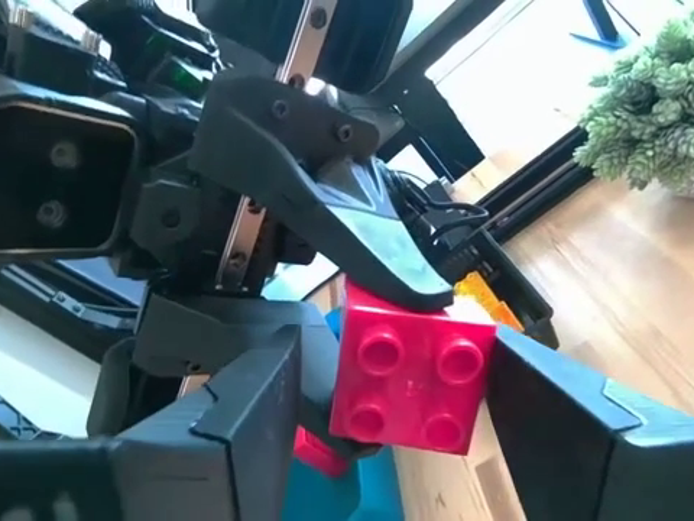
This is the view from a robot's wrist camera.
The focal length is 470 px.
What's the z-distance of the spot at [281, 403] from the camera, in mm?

Around 83 mm

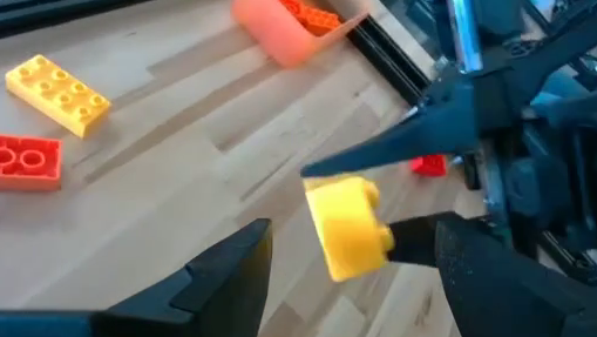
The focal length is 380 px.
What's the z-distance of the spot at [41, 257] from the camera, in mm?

Around 269 mm

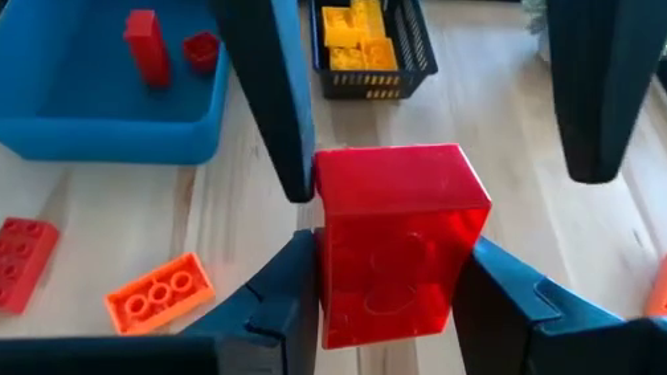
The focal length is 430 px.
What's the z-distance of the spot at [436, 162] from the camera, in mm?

Around 88 mm

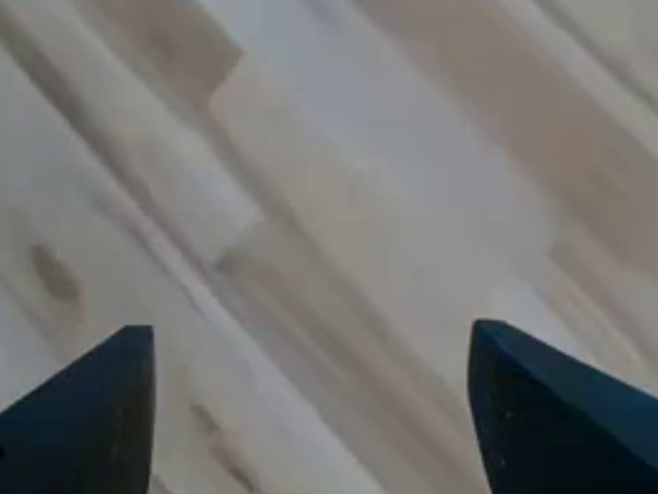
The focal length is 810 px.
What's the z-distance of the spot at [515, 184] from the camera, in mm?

Around 300 mm

